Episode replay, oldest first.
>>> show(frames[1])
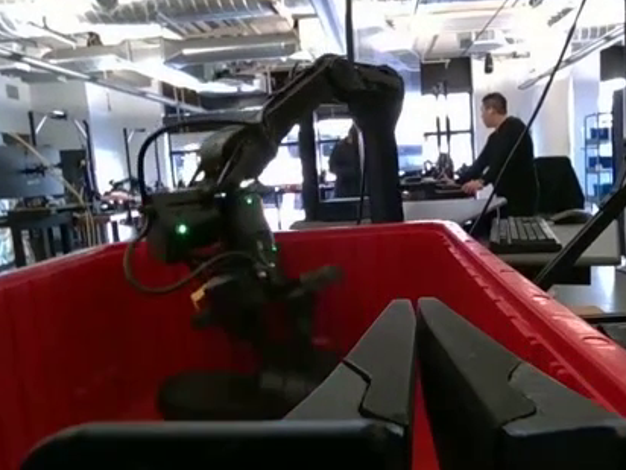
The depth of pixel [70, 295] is 519 mm.
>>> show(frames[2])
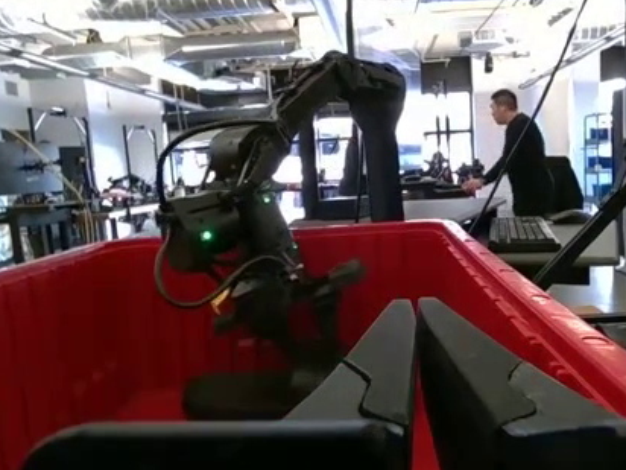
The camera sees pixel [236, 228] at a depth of 513 mm.
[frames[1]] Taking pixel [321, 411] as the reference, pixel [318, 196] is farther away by 1286 mm.
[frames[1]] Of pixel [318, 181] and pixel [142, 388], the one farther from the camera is pixel [318, 181].
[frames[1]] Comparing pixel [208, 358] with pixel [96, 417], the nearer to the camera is pixel [96, 417].
